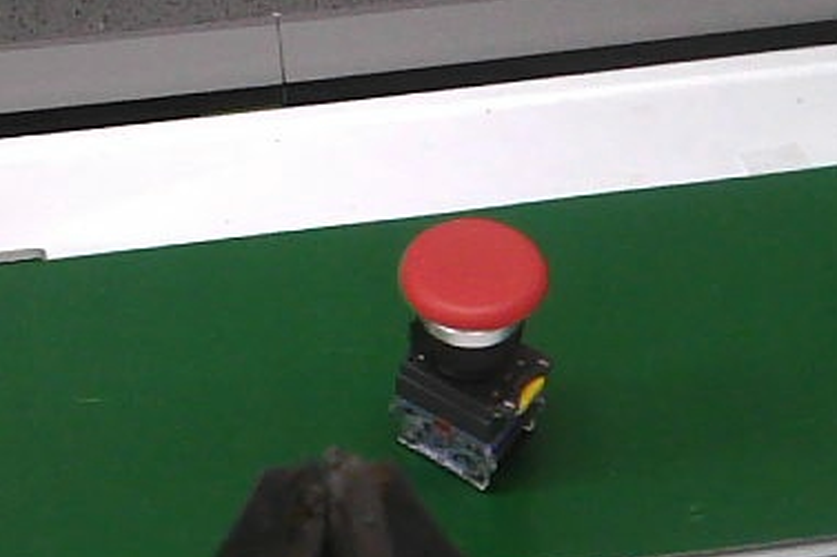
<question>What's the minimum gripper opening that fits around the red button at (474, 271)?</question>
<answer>3.8 centimeters</answer>
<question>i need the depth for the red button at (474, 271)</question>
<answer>28.5 centimeters</answer>
